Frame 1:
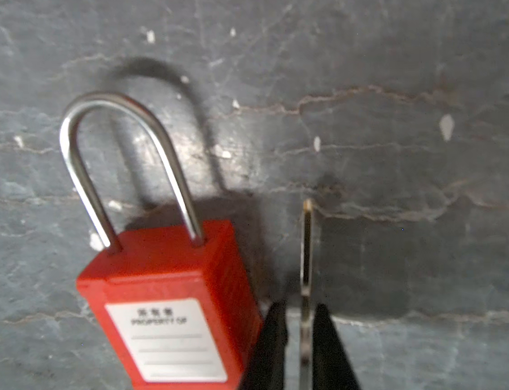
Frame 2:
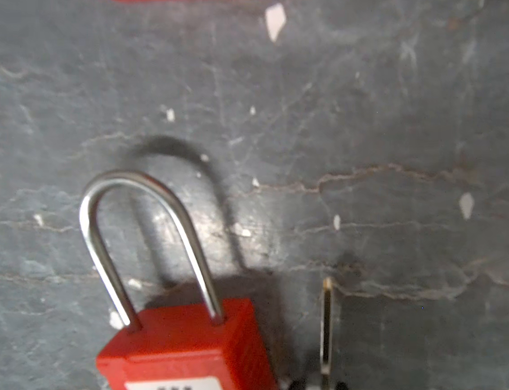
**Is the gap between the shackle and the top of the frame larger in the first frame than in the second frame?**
no

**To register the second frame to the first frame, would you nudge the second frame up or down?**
up

